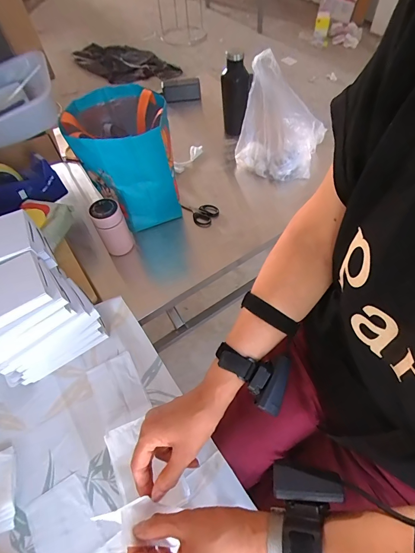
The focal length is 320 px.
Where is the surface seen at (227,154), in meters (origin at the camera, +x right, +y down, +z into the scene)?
(0.063, -0.373, 0.968)

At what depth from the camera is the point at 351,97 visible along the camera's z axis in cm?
27.2

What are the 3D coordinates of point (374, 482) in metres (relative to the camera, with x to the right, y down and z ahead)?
(0.218, 0.269, 0.400)

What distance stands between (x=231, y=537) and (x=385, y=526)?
0.475ft

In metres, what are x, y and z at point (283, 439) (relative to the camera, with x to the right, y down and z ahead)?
(0.115, 0.246, 0.470)

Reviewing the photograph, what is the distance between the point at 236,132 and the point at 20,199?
0.652 meters

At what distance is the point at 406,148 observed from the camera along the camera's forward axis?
0.703 feet

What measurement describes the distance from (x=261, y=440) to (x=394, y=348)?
0.905 ft

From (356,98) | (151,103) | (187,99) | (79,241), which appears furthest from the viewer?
(187,99)

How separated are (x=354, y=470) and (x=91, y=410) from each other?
0.406m

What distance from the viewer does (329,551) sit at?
0.278 meters

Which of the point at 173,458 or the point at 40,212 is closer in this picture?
the point at 173,458

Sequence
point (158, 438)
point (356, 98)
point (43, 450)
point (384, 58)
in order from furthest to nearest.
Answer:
point (43, 450), point (158, 438), point (356, 98), point (384, 58)

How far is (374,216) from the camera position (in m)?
0.254

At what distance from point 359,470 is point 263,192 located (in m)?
0.676

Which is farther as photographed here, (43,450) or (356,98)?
(43,450)

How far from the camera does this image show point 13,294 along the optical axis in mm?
442

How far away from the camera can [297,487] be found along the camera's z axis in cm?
31.7

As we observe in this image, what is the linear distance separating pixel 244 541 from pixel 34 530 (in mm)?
315

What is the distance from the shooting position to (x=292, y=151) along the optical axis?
0.839 meters

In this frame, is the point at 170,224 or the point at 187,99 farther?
the point at 187,99

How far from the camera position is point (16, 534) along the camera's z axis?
43.7cm

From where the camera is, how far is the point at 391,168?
0.748 feet
